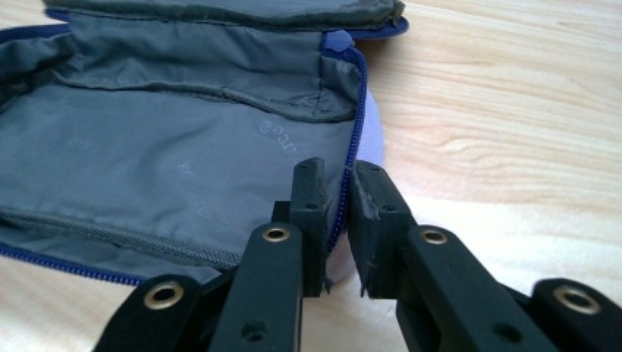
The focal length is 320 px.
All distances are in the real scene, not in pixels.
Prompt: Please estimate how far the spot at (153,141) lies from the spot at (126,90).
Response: 54 millimetres

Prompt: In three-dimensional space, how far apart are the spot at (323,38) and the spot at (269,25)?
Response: 33 millimetres

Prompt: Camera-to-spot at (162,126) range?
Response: 178 millimetres

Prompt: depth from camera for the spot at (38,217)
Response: 132 millimetres

